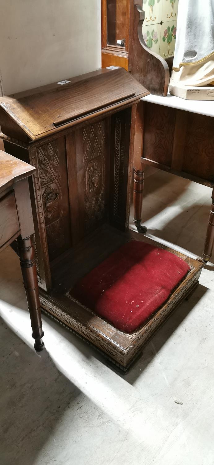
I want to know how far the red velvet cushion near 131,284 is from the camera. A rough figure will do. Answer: 2.4 metres.
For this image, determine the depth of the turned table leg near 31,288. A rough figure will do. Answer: 2.1 metres.
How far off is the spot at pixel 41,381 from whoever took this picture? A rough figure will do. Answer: 2.2 metres.
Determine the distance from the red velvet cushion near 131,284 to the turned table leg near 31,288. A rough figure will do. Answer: 0.5 metres.
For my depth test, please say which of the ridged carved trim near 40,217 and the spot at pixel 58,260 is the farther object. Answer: The spot at pixel 58,260.
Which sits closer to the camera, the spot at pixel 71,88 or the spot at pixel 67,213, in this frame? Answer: The spot at pixel 71,88.
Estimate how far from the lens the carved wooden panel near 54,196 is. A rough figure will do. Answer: 2.3 metres.
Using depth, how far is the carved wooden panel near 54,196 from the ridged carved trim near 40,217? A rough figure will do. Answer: 0.2 metres.
